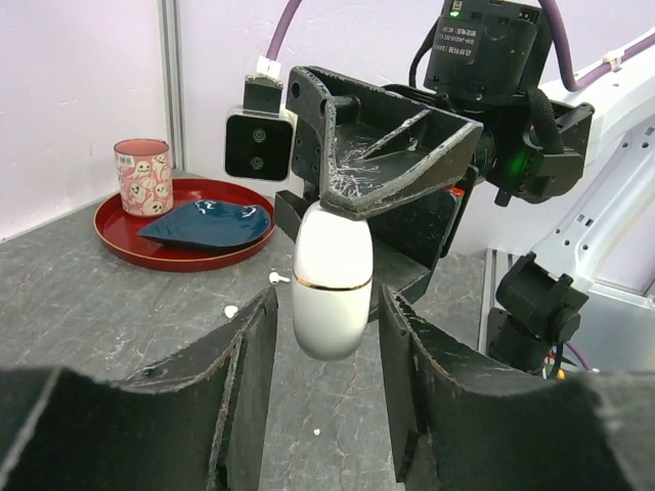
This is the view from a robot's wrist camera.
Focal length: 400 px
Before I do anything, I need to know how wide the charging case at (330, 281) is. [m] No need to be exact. 0.02 meters
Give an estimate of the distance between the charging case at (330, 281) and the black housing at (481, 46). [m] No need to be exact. 0.18 meters
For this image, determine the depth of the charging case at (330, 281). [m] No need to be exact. 0.11 meters
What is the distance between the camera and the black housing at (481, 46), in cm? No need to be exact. 22 centimeters
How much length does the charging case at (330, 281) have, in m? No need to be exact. 0.04 meters
